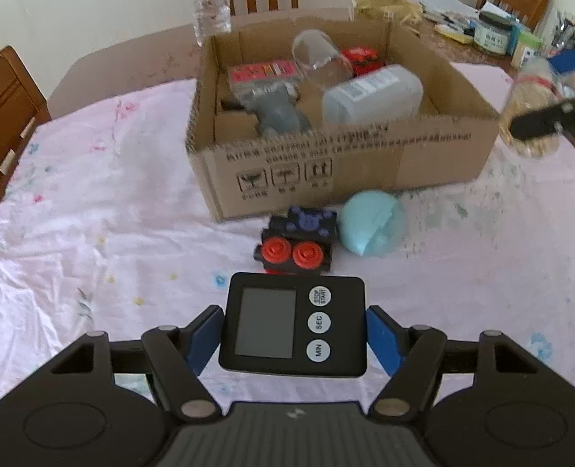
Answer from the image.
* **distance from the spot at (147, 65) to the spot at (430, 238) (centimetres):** 50.3
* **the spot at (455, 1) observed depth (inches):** 38.9
